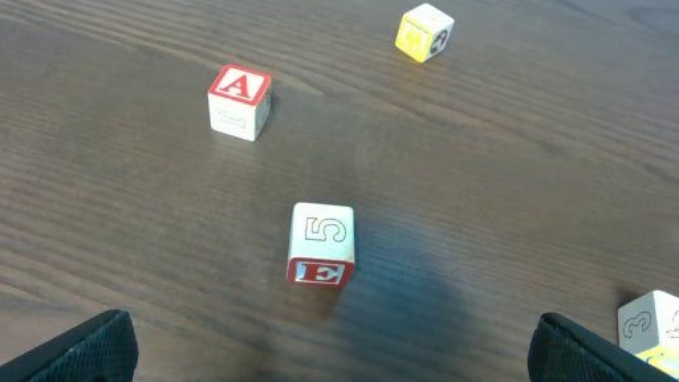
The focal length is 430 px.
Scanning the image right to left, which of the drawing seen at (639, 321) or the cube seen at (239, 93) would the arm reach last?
the cube
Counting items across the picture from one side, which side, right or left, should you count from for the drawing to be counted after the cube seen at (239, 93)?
left
